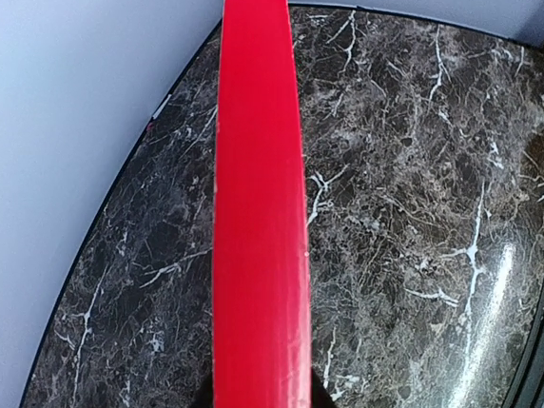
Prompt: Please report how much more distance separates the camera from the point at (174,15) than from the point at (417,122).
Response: 15.0cm

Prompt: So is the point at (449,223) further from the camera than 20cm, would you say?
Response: yes

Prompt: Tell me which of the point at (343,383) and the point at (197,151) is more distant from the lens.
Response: the point at (197,151)

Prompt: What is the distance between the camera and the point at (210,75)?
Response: 61.0cm

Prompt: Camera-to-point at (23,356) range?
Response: 47.7cm

